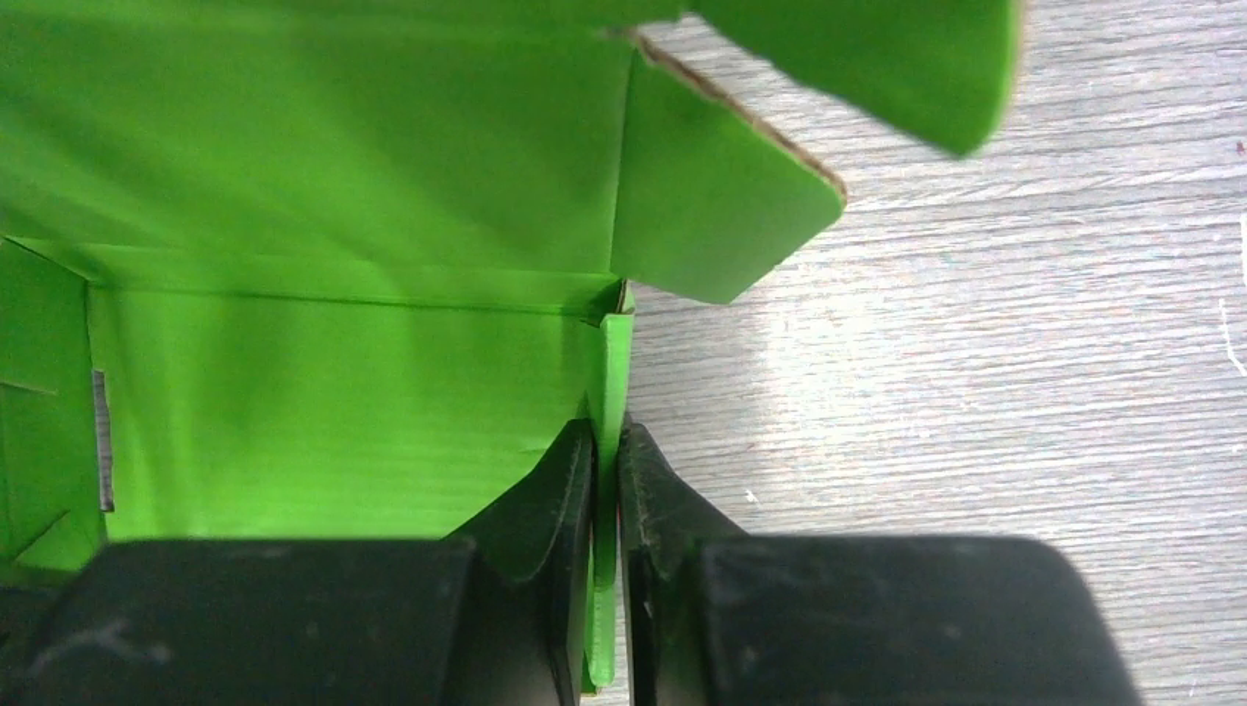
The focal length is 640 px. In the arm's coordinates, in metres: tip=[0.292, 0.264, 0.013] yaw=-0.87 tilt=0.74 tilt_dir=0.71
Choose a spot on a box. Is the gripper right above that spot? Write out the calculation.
Box: at (209, 253)
Where the gripper would land: (603, 435)
Offset right in the picture ~ -0.075 m
Offset up in the picture ~ 0.042 m
Picture right, in the arm's axes = (cos(yaw), sin(yaw)) = (cos(-0.87), sin(-0.87)) = (0.645, -0.764)
Picture up, in the arm's axes = (-sin(yaw), cos(yaw)) = (0.764, 0.645)
Move = offset right * picture right + offset up * picture up = -0.075 * (0.645, -0.764) + 0.042 * (0.764, 0.645) = (-0.016, 0.084) m
Goal = tip + move = (0.292, 0.264) + (-0.016, 0.084) = (0.276, 0.348) m
Distance to move = sqrt((-0.016)**2 + 0.084**2) = 0.086 m
Lined up (within 0.02 m)? 0.086 >= 0.02, so no
